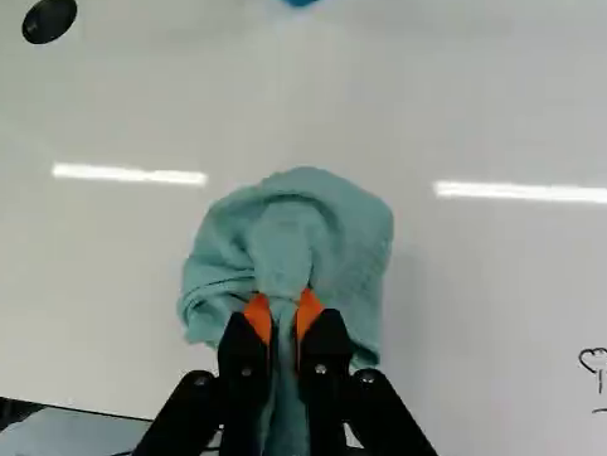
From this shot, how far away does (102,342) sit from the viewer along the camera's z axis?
0.924 feet

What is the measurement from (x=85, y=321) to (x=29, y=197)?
170mm

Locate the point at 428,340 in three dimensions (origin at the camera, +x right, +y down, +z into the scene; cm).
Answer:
(11.4, 10.4, 27.7)

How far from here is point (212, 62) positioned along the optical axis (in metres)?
0.375

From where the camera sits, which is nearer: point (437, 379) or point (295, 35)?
point (437, 379)

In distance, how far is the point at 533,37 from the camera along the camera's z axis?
35.9 centimetres

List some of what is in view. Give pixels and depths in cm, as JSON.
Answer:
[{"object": "white table", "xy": [32, 263], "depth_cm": 30.5}]

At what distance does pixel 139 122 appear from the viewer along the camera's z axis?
1.171 feet

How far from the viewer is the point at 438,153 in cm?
32.7

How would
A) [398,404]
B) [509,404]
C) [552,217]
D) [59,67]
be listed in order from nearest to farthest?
[398,404] → [509,404] → [552,217] → [59,67]

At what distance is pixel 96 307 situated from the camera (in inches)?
11.46

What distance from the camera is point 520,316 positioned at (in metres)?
0.279

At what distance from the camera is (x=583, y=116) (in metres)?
0.329

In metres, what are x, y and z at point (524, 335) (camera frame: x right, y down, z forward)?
(0.197, 0.097, 0.274)

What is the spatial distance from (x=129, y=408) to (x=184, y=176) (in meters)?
0.246

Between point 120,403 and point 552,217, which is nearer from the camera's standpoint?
point 120,403

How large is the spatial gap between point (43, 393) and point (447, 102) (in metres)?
0.519

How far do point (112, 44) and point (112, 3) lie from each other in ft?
0.237
